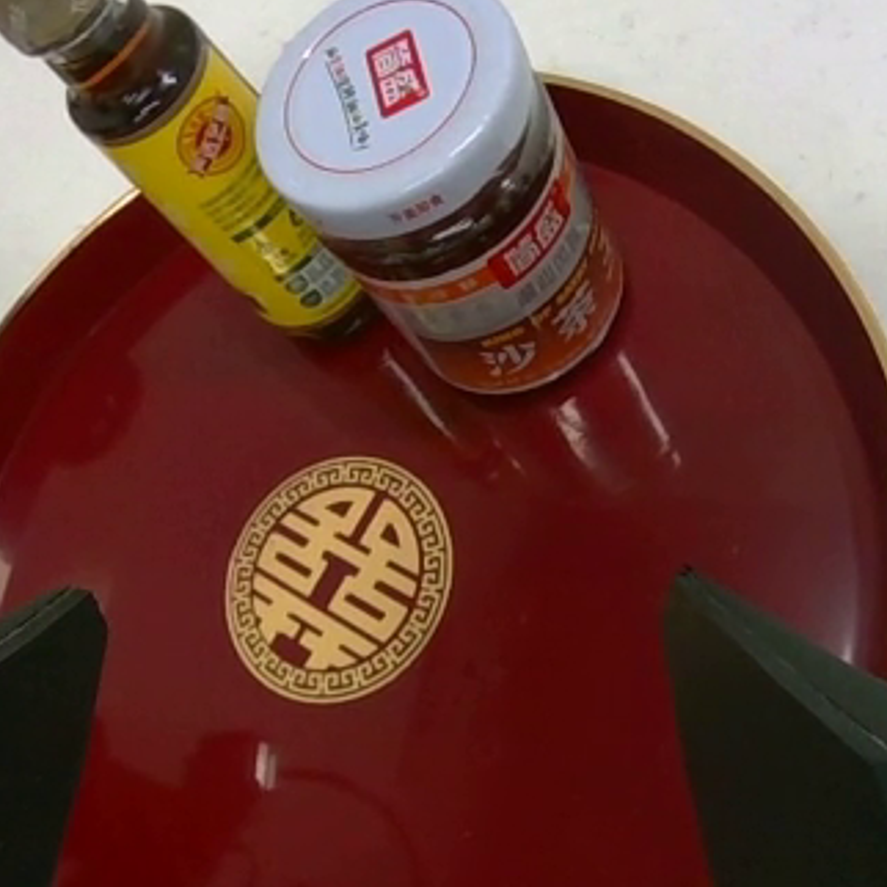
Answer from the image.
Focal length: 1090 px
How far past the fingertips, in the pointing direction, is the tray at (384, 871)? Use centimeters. It's 1.4 cm.
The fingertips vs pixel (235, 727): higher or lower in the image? In the image, the fingertips appear higher than pixel (235, 727).
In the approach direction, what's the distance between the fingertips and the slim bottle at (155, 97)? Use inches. 5.4 in forward.
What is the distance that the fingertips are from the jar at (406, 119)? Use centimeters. About 11.6 cm straight-line.
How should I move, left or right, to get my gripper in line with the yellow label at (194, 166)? My answer: left.
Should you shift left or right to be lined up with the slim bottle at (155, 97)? Looks like left.
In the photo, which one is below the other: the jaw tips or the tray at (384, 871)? The tray at (384, 871) appears below the jaw tips in the photo.
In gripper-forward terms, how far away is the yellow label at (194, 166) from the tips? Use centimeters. 13.9 cm ahead.
